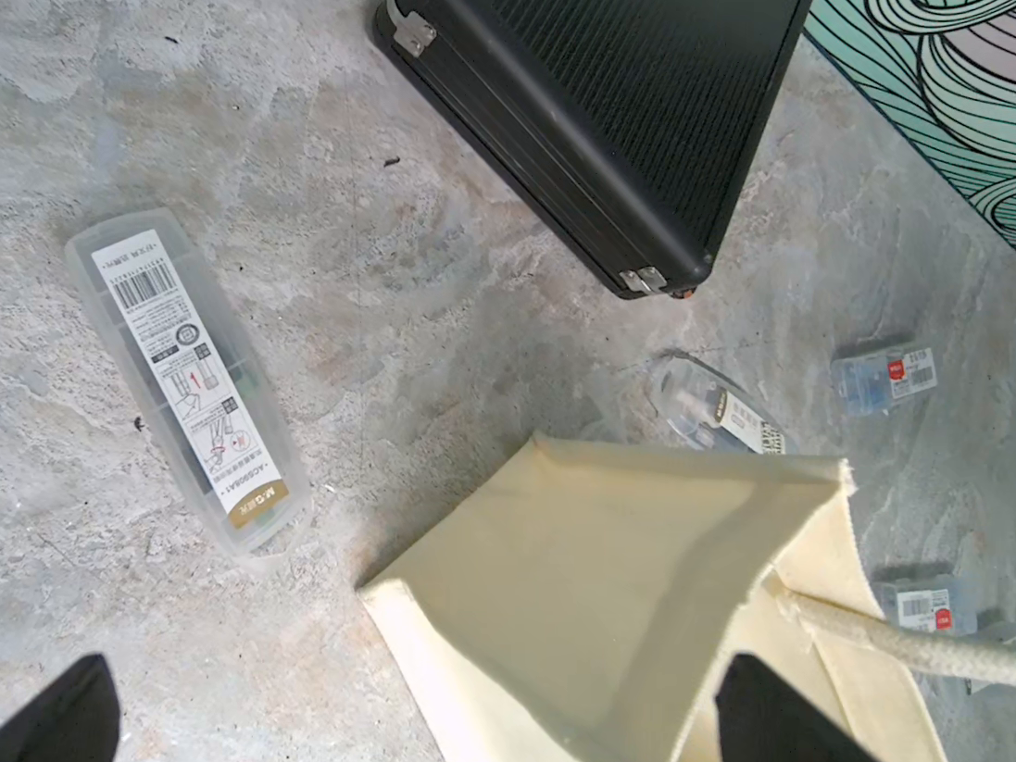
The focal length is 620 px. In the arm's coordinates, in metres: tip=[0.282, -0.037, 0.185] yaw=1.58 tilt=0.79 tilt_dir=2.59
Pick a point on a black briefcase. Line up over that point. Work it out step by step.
Black briefcase: pixel (591, 16)
Going straight down, the gripper lands at: (211, 533)
Gap right in the image ≈ 0.161 m
Gap up in the image ≈ 0.227 m
Image right, in the arm's axes = (cos(yaw), sin(yaw)) = (cos(1.58), sin(1.58)) = (-0.009, 1.000)
Image up, in the arm's axes = (-sin(yaw), cos(yaw)) = (-1.000, -0.009)
Move = gap right * image right + gap up * image up = 0.161 * (-0.009, 1.000) + 0.227 * (-1.000, -0.009) = (-0.228, 0.159) m
New position = tip + move = (0.282, -0.037) + (-0.228, 0.159) = (0.054, 0.122) m
Distance to move = sqrt((-0.228)^2 + 0.159^2) = 0.278 m
Lined up before moving (within 0.02 m)? 0.278 >= 0.02, so no
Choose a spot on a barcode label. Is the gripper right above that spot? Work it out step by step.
Barcode label: pixel (153, 281)
Going straight down, the gripper lands at: (211, 533)
Gap right in the image ≈ -0.027 m
Gap up in the image ≈ 0.088 m
Image right, in the arm's axes = (cos(yaw), sin(yaw)) = (cos(1.58), sin(1.58)) = (-0.009, 1.000)
Image up, in the arm's axes = (-sin(yaw), cos(yaw)) = (-1.000, -0.009)
Move = gap right * image right + gap up * image up = -0.027 * (-0.009, 1.000) + 0.088 * (-1.000, -0.009) = (-0.088, -0.028) m
New position = tip + move = (0.282, -0.037) + (-0.088, -0.028) = (0.194, -0.065) m
Distance to move = sqrt((-0.088)^2 + (-0.028)^2) = 0.092 m
Lined up (within 0.02 m)? 0.092 >= 0.02, so no
